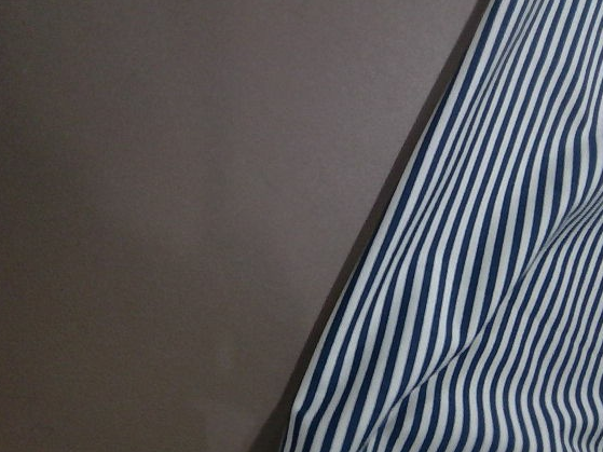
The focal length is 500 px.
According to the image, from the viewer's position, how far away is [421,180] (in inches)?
8.05

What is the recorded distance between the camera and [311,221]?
18.7cm

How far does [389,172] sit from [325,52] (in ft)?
0.17

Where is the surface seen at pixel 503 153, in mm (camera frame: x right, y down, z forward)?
(86, -31, 218)

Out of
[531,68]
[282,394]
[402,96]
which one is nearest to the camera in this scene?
[282,394]

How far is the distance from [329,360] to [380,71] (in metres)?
0.11

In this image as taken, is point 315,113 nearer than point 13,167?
No

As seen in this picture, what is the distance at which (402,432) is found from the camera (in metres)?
0.19

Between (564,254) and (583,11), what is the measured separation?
0.12 m

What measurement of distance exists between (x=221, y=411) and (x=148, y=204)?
0.246 feet

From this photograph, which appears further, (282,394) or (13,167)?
(282,394)

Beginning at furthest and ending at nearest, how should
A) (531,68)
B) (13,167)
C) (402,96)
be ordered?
(531,68)
(402,96)
(13,167)

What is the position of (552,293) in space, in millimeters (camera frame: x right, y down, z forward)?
(109, 29, 219)

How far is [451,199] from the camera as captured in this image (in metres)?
0.21

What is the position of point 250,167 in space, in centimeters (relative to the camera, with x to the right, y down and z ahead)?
(-1.8, -2.1, 18.1)

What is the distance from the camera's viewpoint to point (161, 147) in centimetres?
17.0

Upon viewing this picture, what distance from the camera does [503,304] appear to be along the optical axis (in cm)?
20.9

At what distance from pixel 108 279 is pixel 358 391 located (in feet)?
0.32

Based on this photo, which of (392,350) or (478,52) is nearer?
(392,350)

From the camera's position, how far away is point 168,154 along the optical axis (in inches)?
6.72

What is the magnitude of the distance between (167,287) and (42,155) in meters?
0.06

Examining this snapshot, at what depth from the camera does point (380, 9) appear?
0.20 m

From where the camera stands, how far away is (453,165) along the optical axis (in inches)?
8.25
